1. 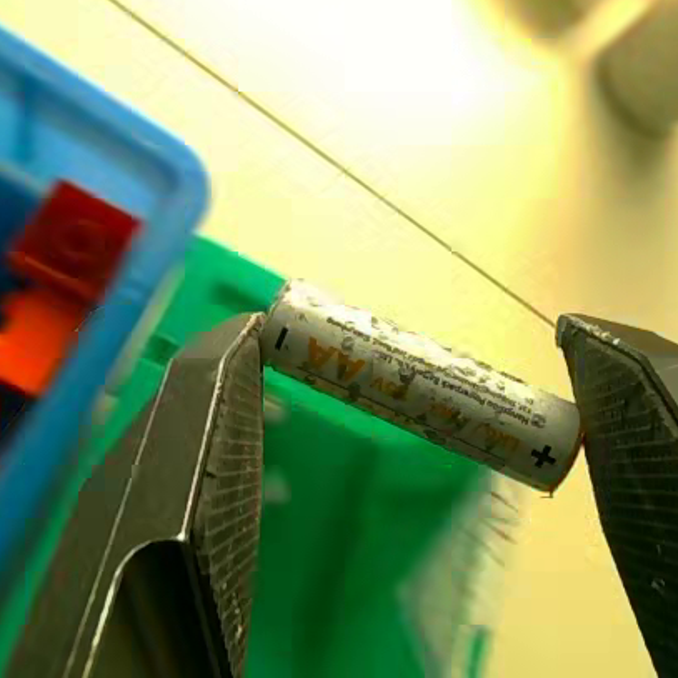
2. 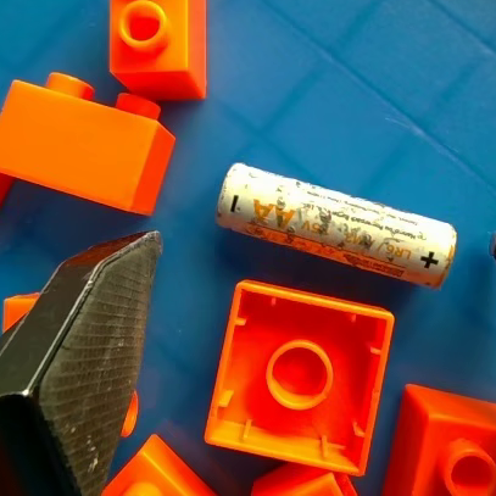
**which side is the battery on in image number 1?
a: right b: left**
a: right

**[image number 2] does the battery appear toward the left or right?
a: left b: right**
b: right

